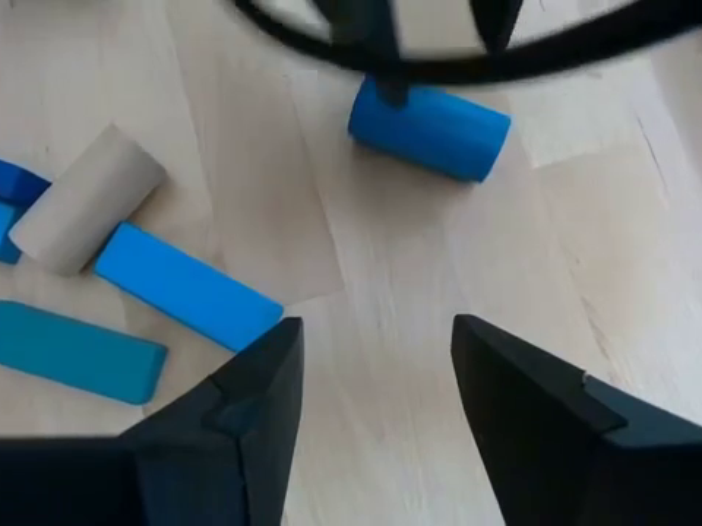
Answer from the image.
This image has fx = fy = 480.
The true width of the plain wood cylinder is 0.028 m.
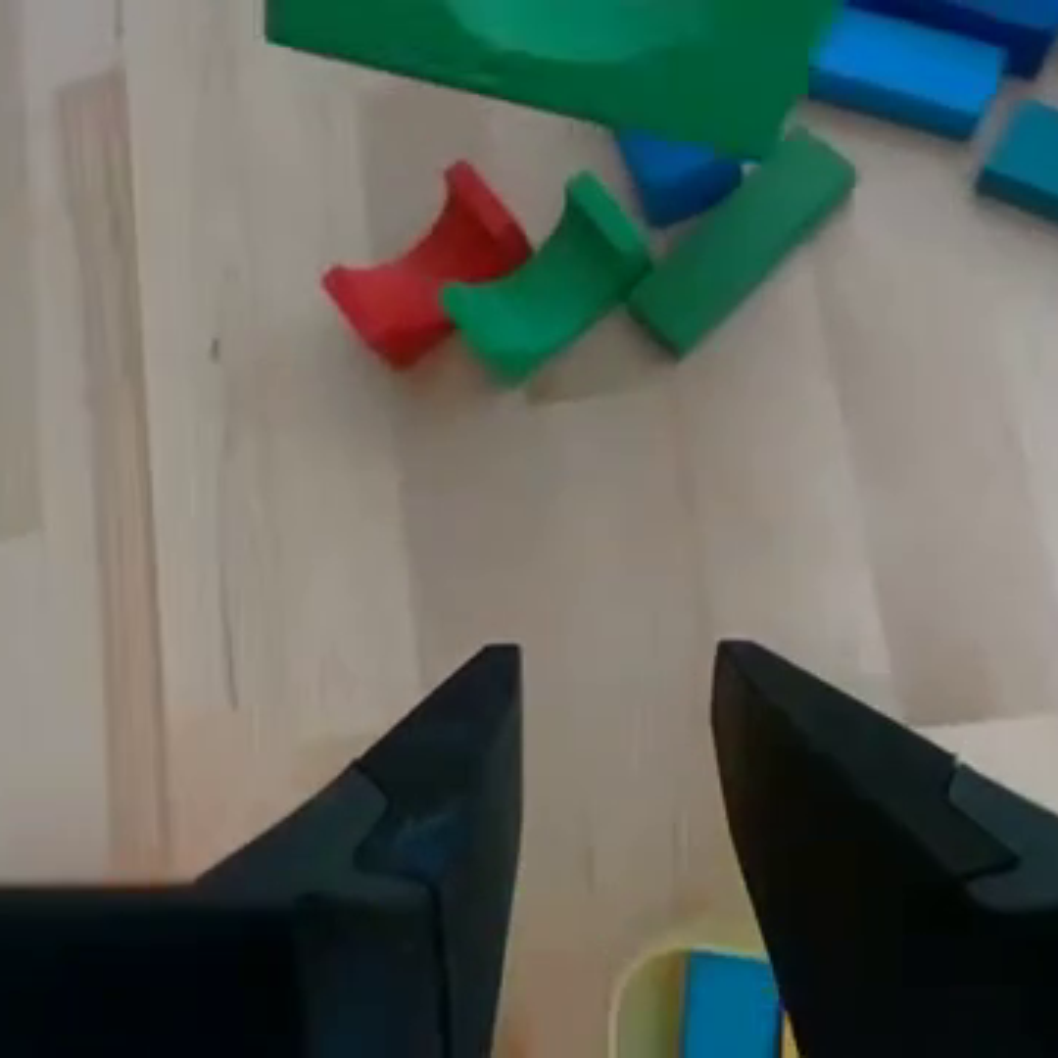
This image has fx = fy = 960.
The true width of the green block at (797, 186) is 0.024 m.
